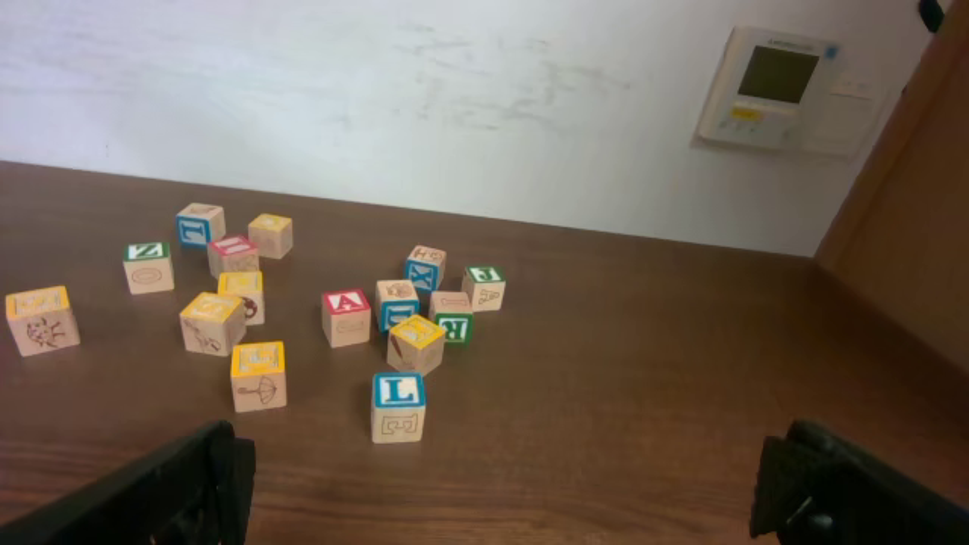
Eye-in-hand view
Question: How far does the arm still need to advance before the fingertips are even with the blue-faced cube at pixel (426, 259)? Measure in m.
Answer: 0.342 metres

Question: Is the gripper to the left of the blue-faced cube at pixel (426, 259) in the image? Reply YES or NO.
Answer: NO

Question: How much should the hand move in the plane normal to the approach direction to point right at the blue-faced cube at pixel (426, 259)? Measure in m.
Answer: 0.052 metres to the left, then 0.107 metres down

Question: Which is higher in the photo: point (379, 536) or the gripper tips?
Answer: the gripper tips

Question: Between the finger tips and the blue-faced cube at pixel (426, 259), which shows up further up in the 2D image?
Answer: the blue-faced cube at pixel (426, 259)

